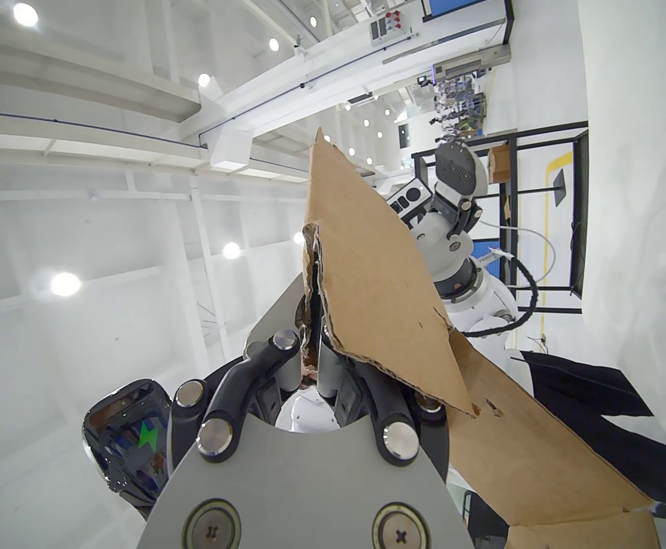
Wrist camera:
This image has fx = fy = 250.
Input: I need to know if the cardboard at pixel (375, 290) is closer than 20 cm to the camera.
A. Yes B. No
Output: A.
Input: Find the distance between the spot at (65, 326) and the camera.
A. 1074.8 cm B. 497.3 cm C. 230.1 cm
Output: C.
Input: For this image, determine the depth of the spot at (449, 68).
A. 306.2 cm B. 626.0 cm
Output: A.
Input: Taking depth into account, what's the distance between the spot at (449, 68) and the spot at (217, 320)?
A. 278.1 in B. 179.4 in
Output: B.
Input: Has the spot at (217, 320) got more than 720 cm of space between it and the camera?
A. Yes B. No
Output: B.
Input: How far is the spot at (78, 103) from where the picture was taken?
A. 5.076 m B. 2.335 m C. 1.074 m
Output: B.
